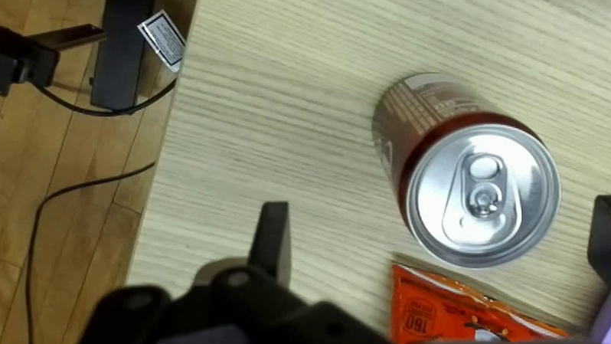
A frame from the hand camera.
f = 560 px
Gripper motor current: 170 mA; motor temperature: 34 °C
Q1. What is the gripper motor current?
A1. 170 mA

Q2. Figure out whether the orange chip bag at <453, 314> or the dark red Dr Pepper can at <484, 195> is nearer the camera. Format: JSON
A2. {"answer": "dark red Dr Pepper can"}

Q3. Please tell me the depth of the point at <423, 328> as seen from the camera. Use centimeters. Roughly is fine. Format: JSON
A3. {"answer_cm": 29}

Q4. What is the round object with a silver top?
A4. It is a drink can.

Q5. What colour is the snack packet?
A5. Orange-red

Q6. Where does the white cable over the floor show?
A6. The cable is black, at the left.

